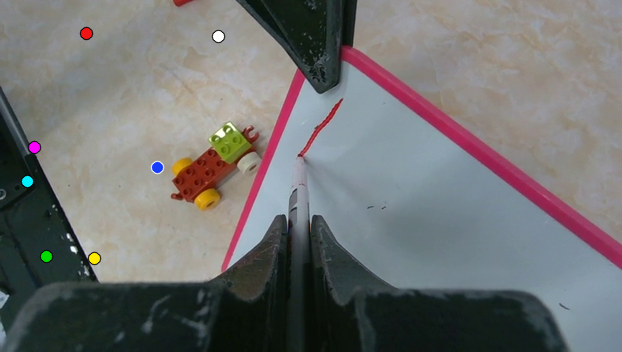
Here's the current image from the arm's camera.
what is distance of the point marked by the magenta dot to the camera 0.415 meters
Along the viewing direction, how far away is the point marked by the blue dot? 0.391 meters
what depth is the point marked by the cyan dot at 0.399 meters
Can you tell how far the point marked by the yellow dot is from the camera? 0.381 meters
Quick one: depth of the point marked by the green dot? 0.384 meters
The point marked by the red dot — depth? 0.435 meters
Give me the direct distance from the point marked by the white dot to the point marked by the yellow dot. 0.318 meters
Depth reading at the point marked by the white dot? 0.411 meters
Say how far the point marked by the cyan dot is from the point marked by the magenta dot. 0.048 meters
